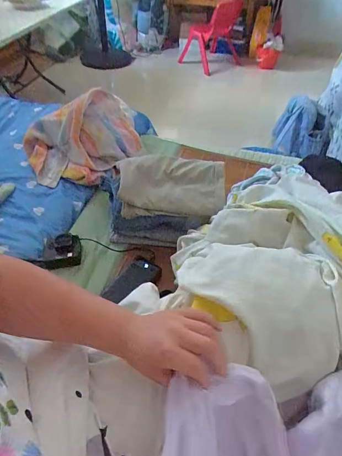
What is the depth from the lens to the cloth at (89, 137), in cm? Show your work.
Edges: (32, 169), (132, 111)
Physical size across the view: about 33.7 cm
Size in pixels = sqrt((132 - 32)^2 + (169 - 111)^2) = 116 px
Focal length: about 330 px
Depth = focal length * physical size / size in pixels = 330 * 33.7 / 116 = 95.9 cm
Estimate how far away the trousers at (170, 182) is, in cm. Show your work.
Edges: (118, 186), (224, 185)
Physical size across the view: about 25.2 cm
Size in pixels = sqrt((224 - 118)^2 + (186 - 185)^2) = 106 px
Depth = focal length * physical size / size in pixels = 330 * 25.2 / 106 = 78.5 cm
